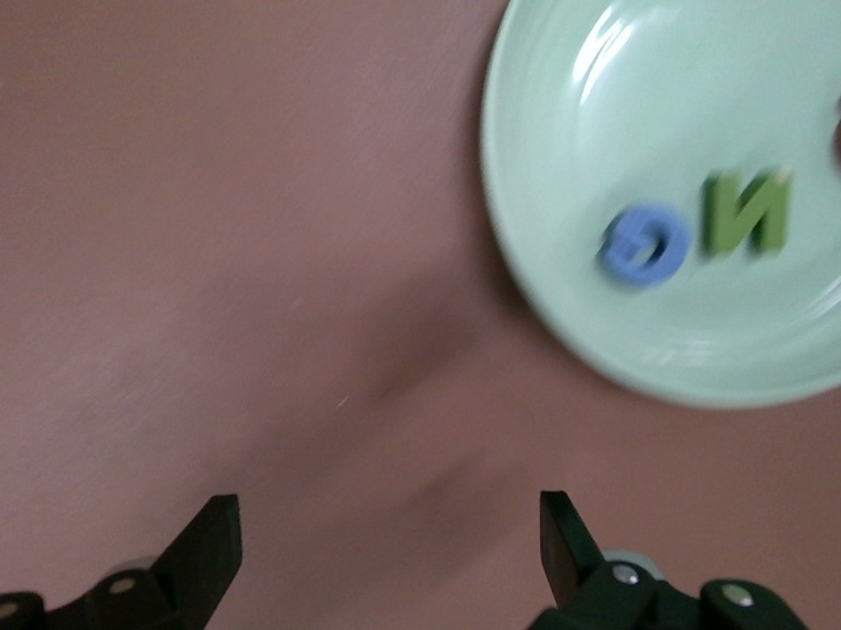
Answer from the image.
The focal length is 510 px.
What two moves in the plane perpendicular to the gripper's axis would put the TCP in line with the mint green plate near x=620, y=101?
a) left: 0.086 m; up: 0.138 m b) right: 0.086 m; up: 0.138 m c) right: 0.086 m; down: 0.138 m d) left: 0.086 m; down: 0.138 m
b) right: 0.086 m; up: 0.138 m
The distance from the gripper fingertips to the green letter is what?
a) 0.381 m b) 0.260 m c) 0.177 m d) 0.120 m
c) 0.177 m
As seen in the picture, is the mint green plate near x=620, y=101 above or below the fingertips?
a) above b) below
a) above
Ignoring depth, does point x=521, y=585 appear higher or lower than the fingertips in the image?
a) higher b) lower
b) lower
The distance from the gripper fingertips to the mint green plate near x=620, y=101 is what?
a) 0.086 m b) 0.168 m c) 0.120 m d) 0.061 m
b) 0.168 m
